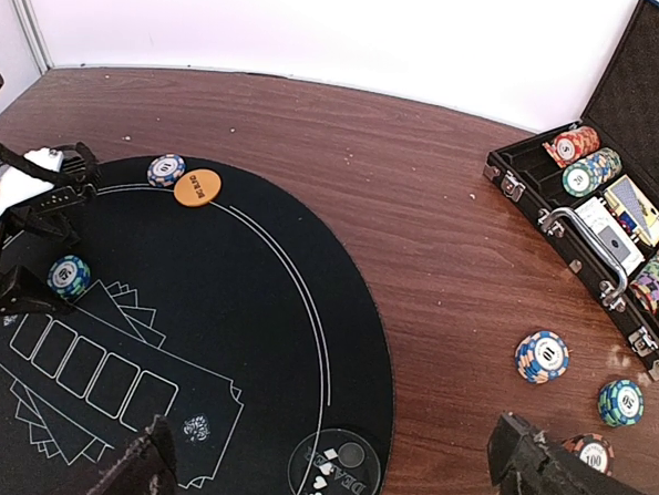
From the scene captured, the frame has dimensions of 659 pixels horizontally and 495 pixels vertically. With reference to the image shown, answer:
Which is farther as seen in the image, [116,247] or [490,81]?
[490,81]

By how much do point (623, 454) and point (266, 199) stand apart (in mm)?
402

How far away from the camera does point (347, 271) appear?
0.31 m

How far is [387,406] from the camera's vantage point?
24.6 cm

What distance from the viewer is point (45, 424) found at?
0.702 feet

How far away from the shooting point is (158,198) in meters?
0.35

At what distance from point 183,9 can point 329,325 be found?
0.50 metres

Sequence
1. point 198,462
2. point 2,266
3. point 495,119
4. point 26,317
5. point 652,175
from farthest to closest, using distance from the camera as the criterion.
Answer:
point 495,119 → point 652,175 → point 2,266 → point 26,317 → point 198,462

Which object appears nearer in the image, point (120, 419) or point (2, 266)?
point (120, 419)

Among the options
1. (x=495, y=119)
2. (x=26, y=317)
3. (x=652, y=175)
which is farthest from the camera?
(x=495, y=119)

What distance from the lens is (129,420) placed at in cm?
22.7

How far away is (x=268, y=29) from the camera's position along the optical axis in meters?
0.46

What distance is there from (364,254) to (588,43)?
396mm

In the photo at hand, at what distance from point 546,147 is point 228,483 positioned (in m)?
0.45

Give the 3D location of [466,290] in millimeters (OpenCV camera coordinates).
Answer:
(117, 37, 306)

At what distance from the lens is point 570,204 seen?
1.174ft

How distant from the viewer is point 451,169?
0.39 m

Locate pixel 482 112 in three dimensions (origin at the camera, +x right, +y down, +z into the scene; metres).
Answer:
(0.216, -0.191, 0.479)

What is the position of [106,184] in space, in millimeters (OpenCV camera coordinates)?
(-244, -69, 359)

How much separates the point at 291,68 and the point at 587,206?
16.87 inches

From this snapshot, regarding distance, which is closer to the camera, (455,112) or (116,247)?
(116,247)

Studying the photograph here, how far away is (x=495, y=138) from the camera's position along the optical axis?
433 millimetres

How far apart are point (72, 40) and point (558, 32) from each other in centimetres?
81.2
